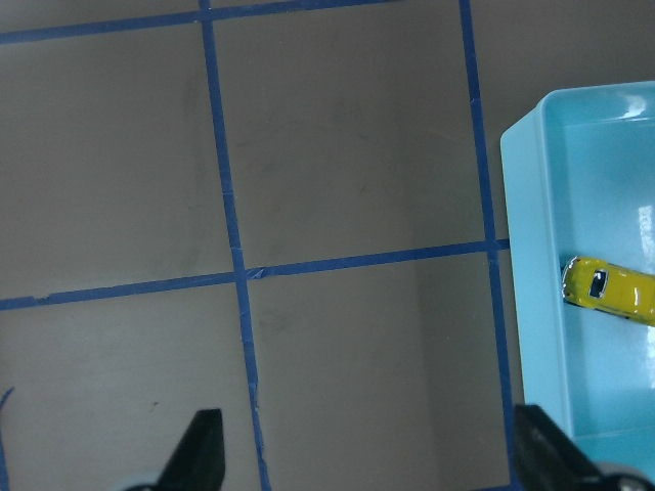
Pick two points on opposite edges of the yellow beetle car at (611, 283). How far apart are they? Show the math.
Actual size ≈ 4.2 cm
Edges: (604, 311), (617, 266)
Apparent size = √((617 - 604)² + (311 - 266)²) = 47 px
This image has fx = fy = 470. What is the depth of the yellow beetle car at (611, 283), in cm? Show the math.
Distance from the camera = focal length · actual size / apparent size = 470 · 4.2 / 47 = 42.0 cm
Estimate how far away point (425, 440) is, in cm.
45.3
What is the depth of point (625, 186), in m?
0.444
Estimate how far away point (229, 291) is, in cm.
44.0
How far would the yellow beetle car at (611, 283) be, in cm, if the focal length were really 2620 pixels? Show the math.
Distance from the camera = focal length · actual size / apparent size = 2620 · 4.2 / 47 = 234.1 cm
